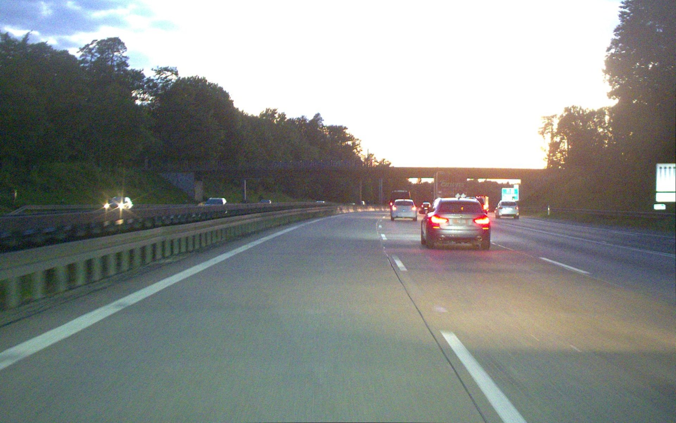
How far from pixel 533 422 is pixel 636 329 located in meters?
6.09

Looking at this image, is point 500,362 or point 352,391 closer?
point 352,391

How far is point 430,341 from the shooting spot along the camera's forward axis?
12527mm

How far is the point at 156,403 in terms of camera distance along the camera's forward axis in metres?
8.71

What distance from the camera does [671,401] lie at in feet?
29.4

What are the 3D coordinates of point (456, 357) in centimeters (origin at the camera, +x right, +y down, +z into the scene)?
(112, 138, 1120)

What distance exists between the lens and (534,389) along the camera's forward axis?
9406 millimetres

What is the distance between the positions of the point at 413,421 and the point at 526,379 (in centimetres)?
225

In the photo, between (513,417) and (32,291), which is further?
(32,291)

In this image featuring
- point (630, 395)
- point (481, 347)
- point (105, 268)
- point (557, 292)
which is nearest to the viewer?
point (630, 395)

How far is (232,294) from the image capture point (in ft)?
58.7

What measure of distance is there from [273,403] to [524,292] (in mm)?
10702

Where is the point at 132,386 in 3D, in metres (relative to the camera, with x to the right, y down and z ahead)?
(-1.58, 1.38, 9.33)

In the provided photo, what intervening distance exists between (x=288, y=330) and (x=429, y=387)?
4.09 m

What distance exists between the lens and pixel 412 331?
13357mm

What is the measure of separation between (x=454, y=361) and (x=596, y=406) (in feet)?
7.69

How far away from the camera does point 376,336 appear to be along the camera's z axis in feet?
42.2

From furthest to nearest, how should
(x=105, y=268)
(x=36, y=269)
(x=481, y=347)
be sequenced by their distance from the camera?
(x=105, y=268) → (x=36, y=269) → (x=481, y=347)

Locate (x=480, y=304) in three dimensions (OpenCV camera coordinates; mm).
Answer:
(1990, 1331, 16625)

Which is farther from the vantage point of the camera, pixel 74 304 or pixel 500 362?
pixel 74 304

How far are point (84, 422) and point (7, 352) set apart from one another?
356cm

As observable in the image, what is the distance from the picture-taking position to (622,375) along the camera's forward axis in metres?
10.2

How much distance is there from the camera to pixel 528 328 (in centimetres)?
1377
